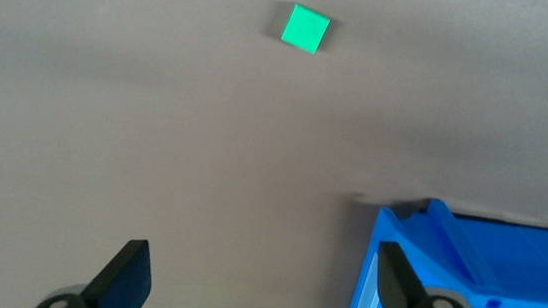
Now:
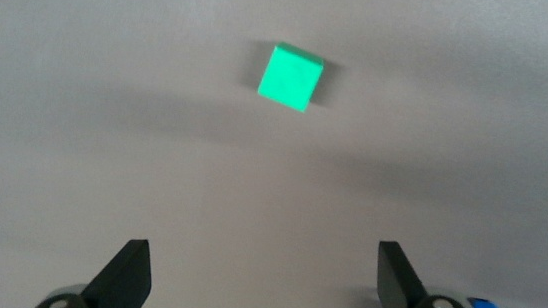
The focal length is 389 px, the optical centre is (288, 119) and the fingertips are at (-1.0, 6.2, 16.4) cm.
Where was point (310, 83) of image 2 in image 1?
[319, 33]
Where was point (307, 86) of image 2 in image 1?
[317, 35]
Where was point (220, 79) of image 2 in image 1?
[248, 28]
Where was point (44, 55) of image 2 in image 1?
[104, 7]
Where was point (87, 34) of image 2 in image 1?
out of view
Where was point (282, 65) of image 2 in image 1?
[300, 18]
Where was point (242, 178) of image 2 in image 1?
[262, 106]
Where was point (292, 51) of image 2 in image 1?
[308, 8]
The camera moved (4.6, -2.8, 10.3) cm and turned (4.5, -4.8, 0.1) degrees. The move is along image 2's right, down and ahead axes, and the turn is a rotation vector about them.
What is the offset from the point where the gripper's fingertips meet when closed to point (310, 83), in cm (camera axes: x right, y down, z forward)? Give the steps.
Same point in image 1: (319, 33)
Lens distortion: small
Without the rotation = (319, 33) rotated by (-4.5, 4.8, -0.1) degrees = (351, 64)
Shift in x = 351 − 310 = 41 px
Pixels from centre = 351 − 288 = 63 px
Depth = (focal length × move right − pixels from centre × move ahead) ÷ shift = (389 × 4.6 − 63 × 10.3) ÷ 41 = (1789.4 − 648.9) ÷ 41 = 1140.5 ÷ 41 = 27.8 cm
Right of the camera = (x − centre x) × depth ÷ focal length = (310 − 288) × 27.8 ÷ 389 = 1.6 cm
Down from the camera = (y − centre y) × depth ÷ focal length = (83 − 119) × 27.8 ÷ 389 = -2.6 cm
Offset = (right, down, depth) − fingertips = (1.6, -2.6, 27.8) − (-1.0, 6.2, 16.4) = (2.6, -8.8, 11.4) cm
Between the fingers? no
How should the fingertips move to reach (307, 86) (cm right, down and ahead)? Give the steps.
Same point in image 1: (317, 35)
Lens distortion: small
Without the rotation = (317, 35) rotated by (-4.5, 4.8, -0.1) degrees = (349, 66)
Shift in x = 349 − 307 = 42 px
Pixels from centre = 349 − 288 = 61 px
Depth = (focal length × move right − pixels from centre × move ahead) ÷ shift = (389 × 4.6 − 61 × 10.3) ÷ 42 = (1789.4 − 628.3) ÷ 42 = 1161.1 ÷ 42 = 27.6 cm
Right of the camera = (x − centre x) × depth ÷ focal length = (307 − 288) × 27.6 ÷ 389 = 1.3 cm
Down from the camera = (y − centre y) × depth ÷ focal length = (86 − 119) × 27.6 ÷ 389 = -2.3 cm
Offset = (right, down, depth) − fingertips = (1.3, -2.3, 27.6) − (-1.0, 6.2, 16.4) = (2.3, -8.5, 11.2) cm
Between the fingers? no
